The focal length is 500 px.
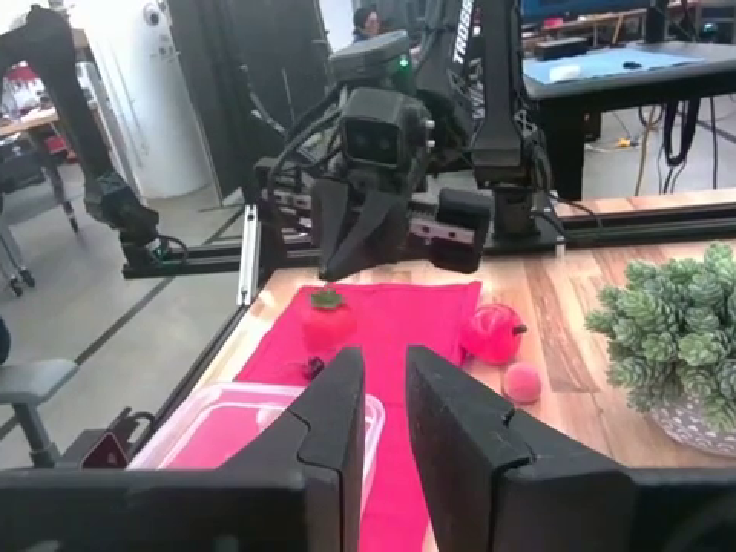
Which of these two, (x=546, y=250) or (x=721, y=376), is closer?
(x=721, y=376)

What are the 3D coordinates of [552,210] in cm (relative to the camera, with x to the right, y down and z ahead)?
(26.5, -9.4, 73.3)

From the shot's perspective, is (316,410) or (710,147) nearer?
(316,410)

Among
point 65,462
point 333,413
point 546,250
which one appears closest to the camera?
point 333,413

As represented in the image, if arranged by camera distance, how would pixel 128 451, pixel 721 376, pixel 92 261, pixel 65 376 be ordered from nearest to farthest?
1. pixel 721 376
2. pixel 128 451
3. pixel 65 376
4. pixel 92 261

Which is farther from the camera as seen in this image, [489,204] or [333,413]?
[489,204]

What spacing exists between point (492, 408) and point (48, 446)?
41.51 inches

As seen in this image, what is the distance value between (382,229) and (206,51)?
44.2 cm

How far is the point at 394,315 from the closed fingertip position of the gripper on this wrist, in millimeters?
497

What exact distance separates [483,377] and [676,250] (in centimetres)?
34.8

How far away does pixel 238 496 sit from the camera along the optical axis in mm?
35

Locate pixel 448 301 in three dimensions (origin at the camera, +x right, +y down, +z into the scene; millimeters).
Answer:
(97, 31, 611)

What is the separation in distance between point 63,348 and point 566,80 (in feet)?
7.872

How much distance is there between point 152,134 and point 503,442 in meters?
4.421

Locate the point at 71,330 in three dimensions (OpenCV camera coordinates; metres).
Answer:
(-1.545, 0.284, 2.484)

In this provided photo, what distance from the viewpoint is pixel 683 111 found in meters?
1.331

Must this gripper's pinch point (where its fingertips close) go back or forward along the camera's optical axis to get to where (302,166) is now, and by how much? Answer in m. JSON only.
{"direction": "forward", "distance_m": 0.269}

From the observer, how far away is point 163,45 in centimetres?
373.4

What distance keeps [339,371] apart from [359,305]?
0.547m

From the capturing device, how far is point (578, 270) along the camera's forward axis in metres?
0.640

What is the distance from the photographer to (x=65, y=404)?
1.919 meters

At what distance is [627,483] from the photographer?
0.123ft

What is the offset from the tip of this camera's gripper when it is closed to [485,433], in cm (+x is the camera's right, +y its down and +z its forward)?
(1.2, 0.2, -4.2)

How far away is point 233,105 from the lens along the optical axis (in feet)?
2.183

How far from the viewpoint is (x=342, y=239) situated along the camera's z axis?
13.74 inches

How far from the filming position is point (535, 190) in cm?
66.8

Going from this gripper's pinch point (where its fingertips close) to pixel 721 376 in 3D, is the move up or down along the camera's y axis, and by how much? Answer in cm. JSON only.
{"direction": "down", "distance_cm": 4.1}
